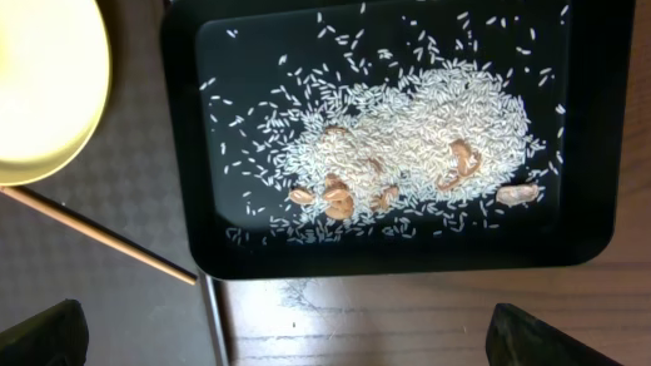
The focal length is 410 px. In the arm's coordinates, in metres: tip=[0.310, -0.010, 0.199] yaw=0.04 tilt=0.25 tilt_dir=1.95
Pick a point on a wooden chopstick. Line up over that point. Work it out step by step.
Wooden chopstick: pixel (14, 192)
Spot straight below the gripper: (307, 182)
Gap right in the picture ≈ -0.234 m
Gap up in the picture ≈ -0.013 m
Picture right, in the arm's axes = (cos(yaw), sin(yaw)) = (cos(0.04), sin(0.04)) = (0.999, 0.040)
Picture up, in the arm's axes = (-sin(yaw), cos(yaw)) = (-0.040, 0.999)
Move = gap right × picture right + gap up × picture up = -0.234 × (0.999, 0.040) + (-0.013) × (-0.040, 0.999) = (-0.233, -0.022) m
Goal = tip + move = (0.310, -0.010) + (-0.233, -0.022) = (0.077, -0.032) m
Distance to move = √((-0.233)² + (-0.022)²) = 0.234 m
Lined up to begin with (within 0.02 m)? 0.234 ≥ 0.02, so no
